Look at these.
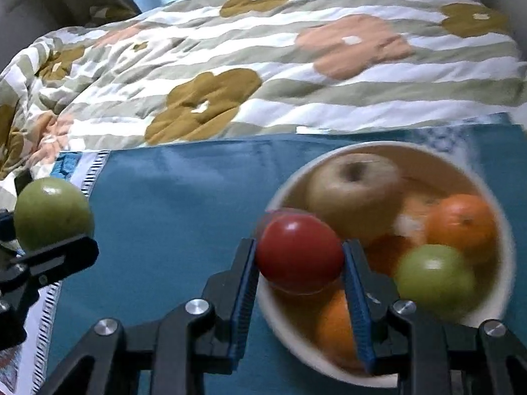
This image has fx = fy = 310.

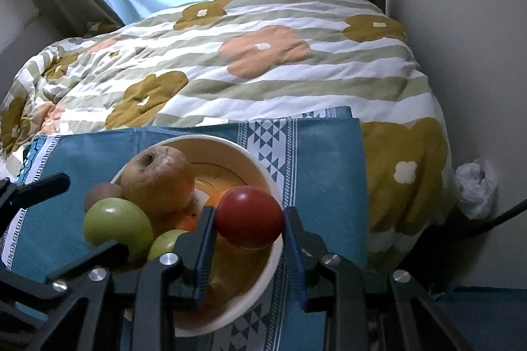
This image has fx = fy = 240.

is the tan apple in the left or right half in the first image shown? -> Right
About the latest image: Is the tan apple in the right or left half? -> Left
